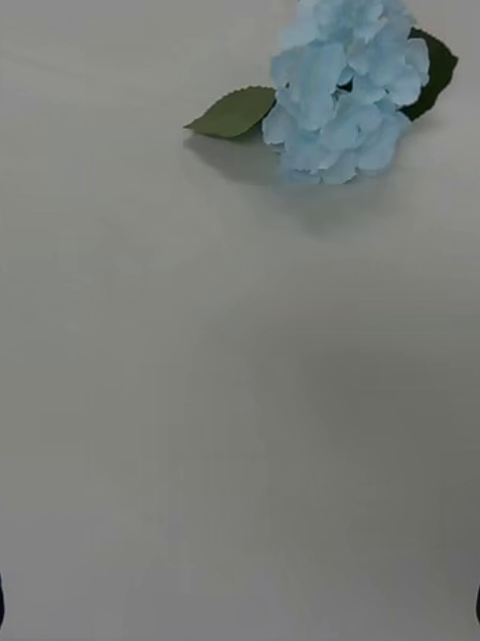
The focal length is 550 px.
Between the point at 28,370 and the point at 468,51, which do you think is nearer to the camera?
the point at 28,370

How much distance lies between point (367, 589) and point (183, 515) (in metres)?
0.134

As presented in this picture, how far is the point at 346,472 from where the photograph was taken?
39.5 centimetres

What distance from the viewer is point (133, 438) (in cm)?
38.6

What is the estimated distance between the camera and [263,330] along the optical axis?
0.415 metres

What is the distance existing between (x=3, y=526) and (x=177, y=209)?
0.257m

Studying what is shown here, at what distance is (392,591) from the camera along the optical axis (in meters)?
0.379

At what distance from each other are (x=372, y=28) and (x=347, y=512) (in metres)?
0.340

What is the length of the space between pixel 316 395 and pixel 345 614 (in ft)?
0.476

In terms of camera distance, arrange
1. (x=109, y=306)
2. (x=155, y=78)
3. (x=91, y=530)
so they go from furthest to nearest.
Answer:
(x=155, y=78) → (x=109, y=306) → (x=91, y=530)

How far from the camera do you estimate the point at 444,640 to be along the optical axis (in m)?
0.375

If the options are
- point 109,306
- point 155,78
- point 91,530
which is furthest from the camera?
point 155,78

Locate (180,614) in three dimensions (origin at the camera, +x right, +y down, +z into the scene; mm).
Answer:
(-38, 190, 362)

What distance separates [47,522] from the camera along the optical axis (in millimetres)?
367

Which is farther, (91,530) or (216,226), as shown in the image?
(216,226)

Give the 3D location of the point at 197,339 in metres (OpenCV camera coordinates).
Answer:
(-0.032, 0.014, 0.408)

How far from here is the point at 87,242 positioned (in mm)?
417

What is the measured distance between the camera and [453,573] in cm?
38.6

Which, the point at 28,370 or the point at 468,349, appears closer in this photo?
the point at 28,370

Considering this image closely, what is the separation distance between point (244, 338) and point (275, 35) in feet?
0.949

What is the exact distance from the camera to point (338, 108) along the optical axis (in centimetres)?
38.2

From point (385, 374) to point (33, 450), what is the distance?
259 millimetres

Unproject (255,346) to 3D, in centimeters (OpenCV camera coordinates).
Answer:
(1.2, 1.9, 41.1)
